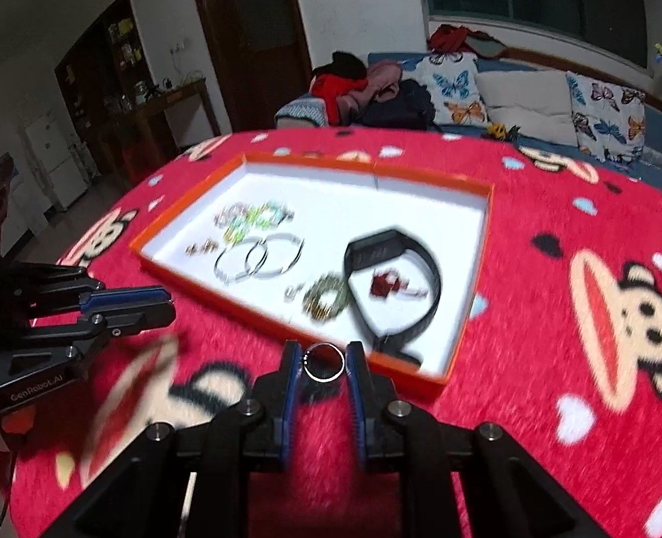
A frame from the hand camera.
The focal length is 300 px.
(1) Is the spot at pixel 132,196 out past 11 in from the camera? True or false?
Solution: True.
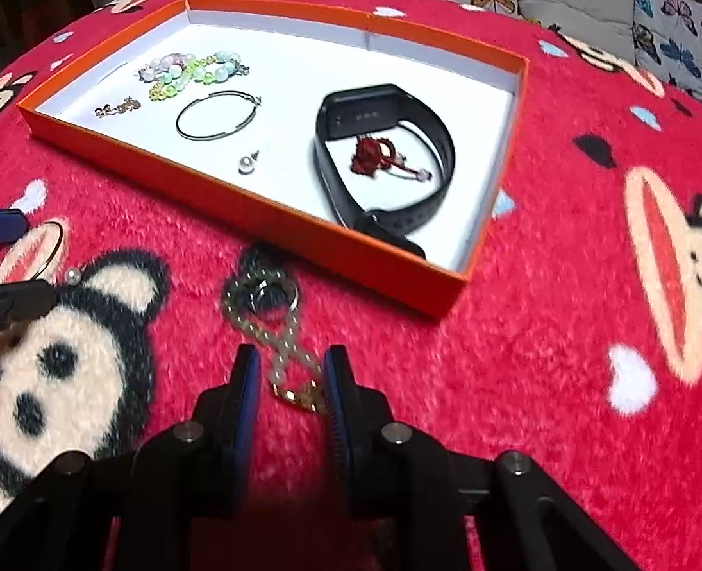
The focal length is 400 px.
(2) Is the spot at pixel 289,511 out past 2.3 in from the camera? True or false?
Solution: True.
